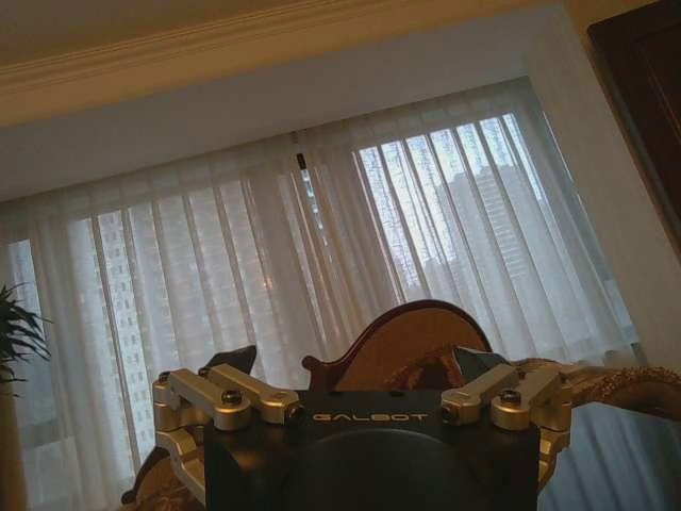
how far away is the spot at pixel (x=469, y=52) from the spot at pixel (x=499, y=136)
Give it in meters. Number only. 0.76
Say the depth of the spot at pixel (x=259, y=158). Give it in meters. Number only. 2.62
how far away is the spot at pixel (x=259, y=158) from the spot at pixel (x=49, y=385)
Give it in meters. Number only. 1.79
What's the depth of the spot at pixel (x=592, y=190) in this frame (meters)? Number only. 1.98
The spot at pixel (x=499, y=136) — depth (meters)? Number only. 2.67
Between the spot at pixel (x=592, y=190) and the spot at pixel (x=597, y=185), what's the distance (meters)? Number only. 0.05
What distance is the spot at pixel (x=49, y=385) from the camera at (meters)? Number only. 2.32
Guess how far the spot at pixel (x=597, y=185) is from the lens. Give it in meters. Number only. 1.94
